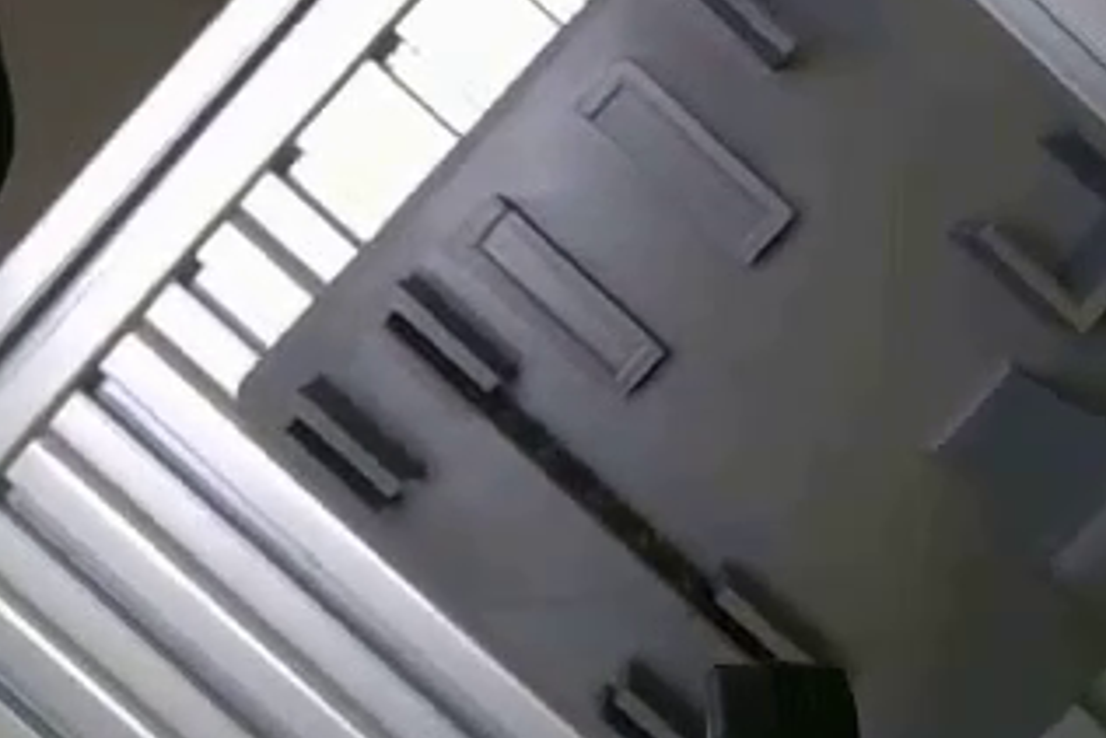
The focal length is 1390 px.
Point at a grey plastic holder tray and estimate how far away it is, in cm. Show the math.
Location: (754, 348)
Edges: (497, 110), (1102, 666)
Size in pixels = √((1102 − 497)² + (666 − 110)²) = 822 px
Real size ≈ 21.3 cm
Depth = focal length × real size / size in pixels = 1390 × 21.3 / 822 = 36.0 cm
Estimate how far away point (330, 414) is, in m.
0.34
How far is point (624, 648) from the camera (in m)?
0.36
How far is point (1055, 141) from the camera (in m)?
0.34
